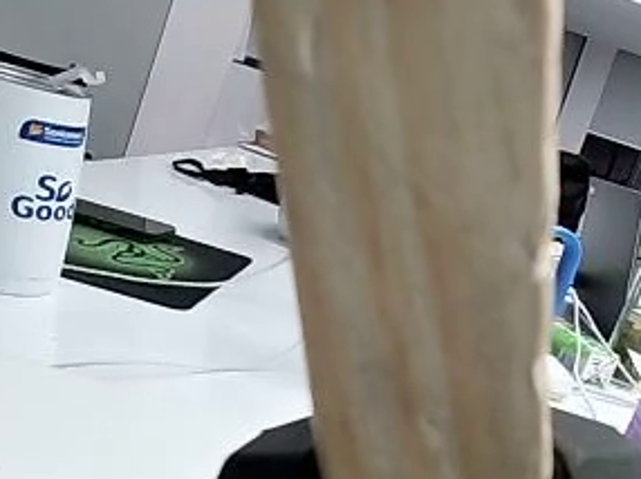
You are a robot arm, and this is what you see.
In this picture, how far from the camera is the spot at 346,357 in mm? Its depth is about 62 mm.
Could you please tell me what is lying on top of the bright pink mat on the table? The mat is actually black with a green design, and a dark, flat object is lying on it.
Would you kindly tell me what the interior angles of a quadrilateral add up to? The interior angles of a quadrilateral add up to 360 degrees.
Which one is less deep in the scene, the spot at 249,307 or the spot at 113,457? Going with the spot at 113,457.
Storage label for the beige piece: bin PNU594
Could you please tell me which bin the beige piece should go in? Bin PNU594.
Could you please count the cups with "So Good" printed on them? Just one.
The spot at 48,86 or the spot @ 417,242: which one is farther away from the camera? The spot at 48,86 sits farther back.
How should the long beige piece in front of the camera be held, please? Grip it firmly but evenly on its opposite sides so that it doesn't twist or slip.
